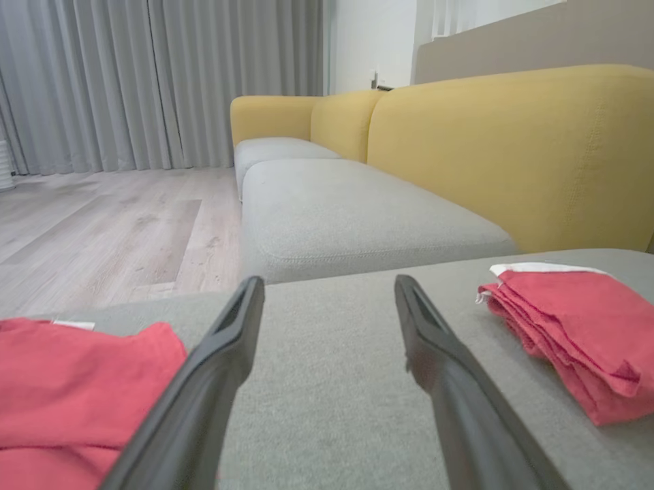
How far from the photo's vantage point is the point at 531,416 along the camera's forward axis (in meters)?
0.215

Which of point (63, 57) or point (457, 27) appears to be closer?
point (457, 27)

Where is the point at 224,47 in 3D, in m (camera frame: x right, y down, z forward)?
(-0.946, -1.824, 3.118)

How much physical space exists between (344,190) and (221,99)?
9.468 ft

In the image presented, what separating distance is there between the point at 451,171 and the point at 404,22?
1.245 metres

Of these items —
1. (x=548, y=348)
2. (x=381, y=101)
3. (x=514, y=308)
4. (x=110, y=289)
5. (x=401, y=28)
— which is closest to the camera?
(x=548, y=348)

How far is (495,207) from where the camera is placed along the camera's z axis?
836 mm

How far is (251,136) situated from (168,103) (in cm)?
109.2

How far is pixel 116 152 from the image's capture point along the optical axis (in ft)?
10.410

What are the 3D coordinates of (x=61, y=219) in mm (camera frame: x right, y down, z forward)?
(-1477, -143, 1823)

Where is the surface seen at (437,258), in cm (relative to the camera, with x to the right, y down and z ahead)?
(21.2, 2.6, 63.9)

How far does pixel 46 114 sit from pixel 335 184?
3.319 m

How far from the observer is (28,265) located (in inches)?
50.72

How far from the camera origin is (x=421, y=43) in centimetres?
172.7

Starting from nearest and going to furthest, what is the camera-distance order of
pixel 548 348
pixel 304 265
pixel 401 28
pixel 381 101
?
pixel 548 348
pixel 304 265
pixel 381 101
pixel 401 28

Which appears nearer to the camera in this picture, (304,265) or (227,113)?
(304,265)

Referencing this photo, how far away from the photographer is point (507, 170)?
0.799 m

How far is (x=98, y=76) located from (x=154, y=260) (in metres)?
2.600

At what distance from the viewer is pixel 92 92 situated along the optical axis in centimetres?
295.1

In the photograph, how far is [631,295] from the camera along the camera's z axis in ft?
0.911

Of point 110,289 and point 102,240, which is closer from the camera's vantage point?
point 110,289

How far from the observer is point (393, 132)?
4.542ft

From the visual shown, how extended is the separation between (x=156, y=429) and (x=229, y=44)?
3.700 meters
